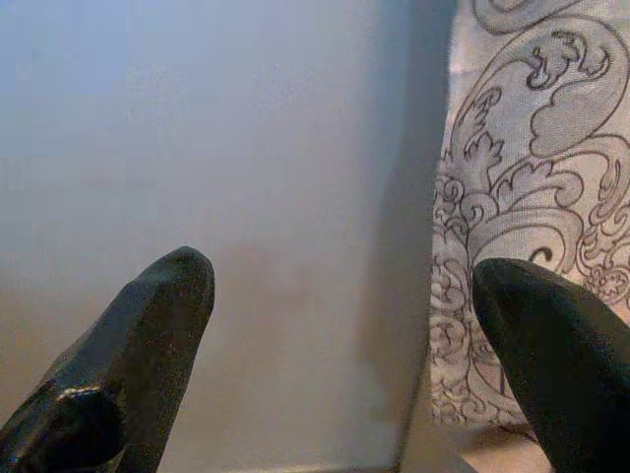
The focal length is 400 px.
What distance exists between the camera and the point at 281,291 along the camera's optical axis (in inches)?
19.21

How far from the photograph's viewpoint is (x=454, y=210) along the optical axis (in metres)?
0.286

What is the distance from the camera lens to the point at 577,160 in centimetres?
25.5

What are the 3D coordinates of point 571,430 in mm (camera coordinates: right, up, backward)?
(45, -34, -70)

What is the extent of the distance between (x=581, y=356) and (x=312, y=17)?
332mm

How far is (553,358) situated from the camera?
0.244ft

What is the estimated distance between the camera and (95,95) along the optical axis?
1.160 ft

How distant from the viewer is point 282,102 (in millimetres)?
369

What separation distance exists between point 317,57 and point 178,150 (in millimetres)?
157

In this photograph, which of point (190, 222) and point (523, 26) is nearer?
point (523, 26)

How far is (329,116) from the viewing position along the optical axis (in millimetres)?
378

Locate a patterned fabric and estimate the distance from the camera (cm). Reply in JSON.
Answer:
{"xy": [532, 197], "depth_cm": 26.6}

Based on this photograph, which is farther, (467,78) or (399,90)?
(399,90)

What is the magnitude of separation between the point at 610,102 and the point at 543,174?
0.173 ft

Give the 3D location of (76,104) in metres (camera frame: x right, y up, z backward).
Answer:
(-0.213, 0.115, -0.357)

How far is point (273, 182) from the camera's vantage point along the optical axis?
41.2 centimetres

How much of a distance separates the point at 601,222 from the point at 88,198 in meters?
0.450

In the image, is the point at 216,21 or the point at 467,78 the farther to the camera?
the point at 216,21
